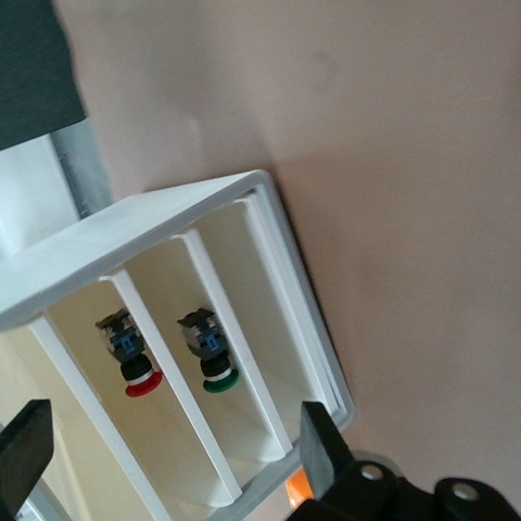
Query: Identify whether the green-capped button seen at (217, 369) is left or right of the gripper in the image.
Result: Right, judging by the image.
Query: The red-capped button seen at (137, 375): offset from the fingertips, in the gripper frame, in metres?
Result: Shift 0.052 m left, 0.061 m down and 0.225 m forward.
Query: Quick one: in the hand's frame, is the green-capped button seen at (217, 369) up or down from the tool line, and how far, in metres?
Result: Move the gripper 0.061 m down.
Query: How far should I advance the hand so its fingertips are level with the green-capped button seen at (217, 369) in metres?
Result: 0.242 m in the pointing direction.
